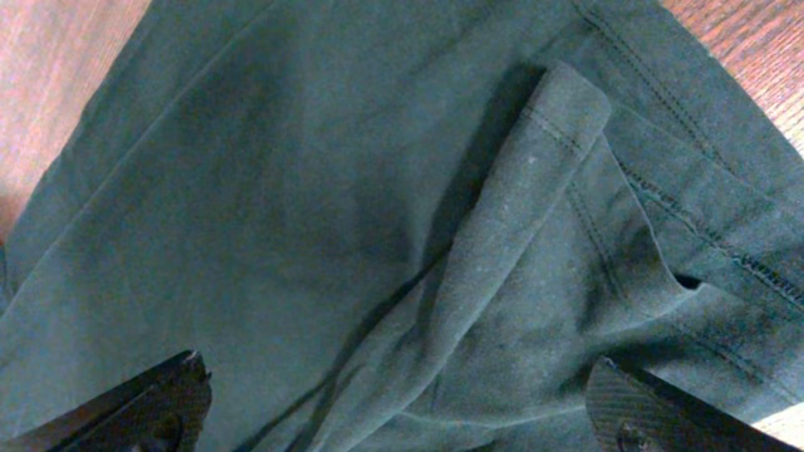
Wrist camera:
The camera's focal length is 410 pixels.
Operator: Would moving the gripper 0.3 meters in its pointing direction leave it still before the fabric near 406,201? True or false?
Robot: false
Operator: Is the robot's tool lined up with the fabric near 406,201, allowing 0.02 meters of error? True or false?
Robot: true
